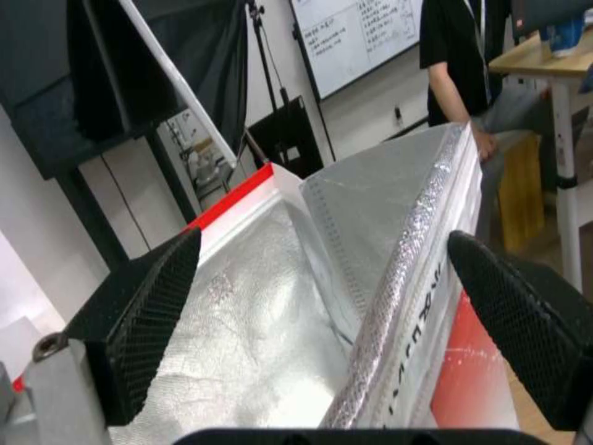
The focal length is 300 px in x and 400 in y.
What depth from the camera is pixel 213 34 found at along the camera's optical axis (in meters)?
1.113

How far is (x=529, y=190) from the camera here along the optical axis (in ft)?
4.754

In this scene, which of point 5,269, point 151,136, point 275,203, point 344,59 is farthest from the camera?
point 344,59

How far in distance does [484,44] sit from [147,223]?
1.493 m

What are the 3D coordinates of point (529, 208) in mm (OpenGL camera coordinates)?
(1138, 59, -1475)

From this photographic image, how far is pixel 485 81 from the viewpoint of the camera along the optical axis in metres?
1.343

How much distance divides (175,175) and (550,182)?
179.5 cm

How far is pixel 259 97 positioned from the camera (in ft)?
7.543

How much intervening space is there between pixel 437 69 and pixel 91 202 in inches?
53.27

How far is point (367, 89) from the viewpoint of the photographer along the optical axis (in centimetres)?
252.7

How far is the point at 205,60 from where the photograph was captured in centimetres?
109.7

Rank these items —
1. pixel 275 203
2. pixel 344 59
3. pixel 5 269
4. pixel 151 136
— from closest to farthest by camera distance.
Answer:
1. pixel 275 203
2. pixel 5 269
3. pixel 151 136
4. pixel 344 59

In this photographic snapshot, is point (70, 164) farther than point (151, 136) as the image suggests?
No

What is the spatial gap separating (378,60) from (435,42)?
92.2 cm

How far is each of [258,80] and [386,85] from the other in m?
1.084

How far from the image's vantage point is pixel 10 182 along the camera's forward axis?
703mm

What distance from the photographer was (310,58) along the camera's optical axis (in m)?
2.146

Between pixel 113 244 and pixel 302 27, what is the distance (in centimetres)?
172.9

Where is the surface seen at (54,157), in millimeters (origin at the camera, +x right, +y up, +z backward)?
(-555, 114, -671)

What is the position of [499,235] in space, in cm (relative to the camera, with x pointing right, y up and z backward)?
(103.6, -4.2, -154.5)

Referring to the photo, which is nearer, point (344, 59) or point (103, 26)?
point (103, 26)

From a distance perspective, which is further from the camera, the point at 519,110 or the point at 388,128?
the point at 388,128

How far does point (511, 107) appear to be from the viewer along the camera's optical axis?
1.424 meters
